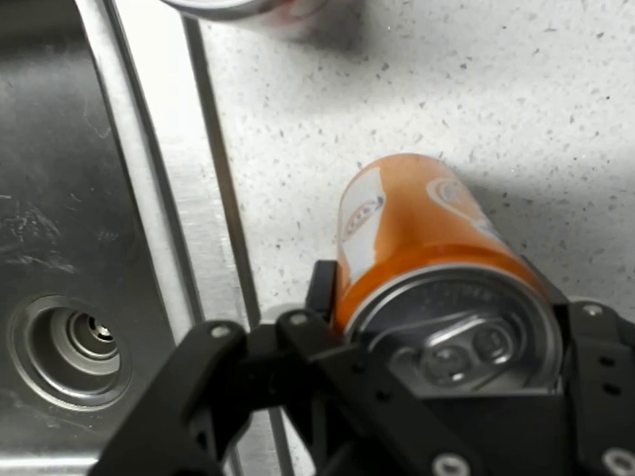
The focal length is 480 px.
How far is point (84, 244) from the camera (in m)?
0.390
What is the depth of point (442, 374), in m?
0.130
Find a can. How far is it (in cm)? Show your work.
Location: (442, 303)
Edges: (337, 277), (533, 271)
Span in the image = sqrt((533 - 337)^2 + (277 - 271)^2) = 196 px
Real span: about 5.3 cm
Depth = focal length * real span / span in the image = 480 * 5.3 / 196 = 13.0 cm
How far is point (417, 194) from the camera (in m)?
0.158
